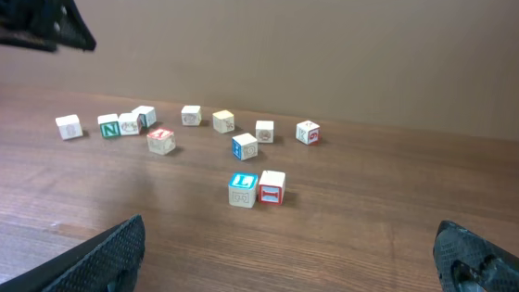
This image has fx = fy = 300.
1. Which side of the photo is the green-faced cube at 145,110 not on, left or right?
right
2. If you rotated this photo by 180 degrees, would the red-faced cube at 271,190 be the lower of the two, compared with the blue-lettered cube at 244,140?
no
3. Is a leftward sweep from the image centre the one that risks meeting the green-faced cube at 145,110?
yes
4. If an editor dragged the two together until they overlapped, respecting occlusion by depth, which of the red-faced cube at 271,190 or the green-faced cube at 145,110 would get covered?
the green-faced cube
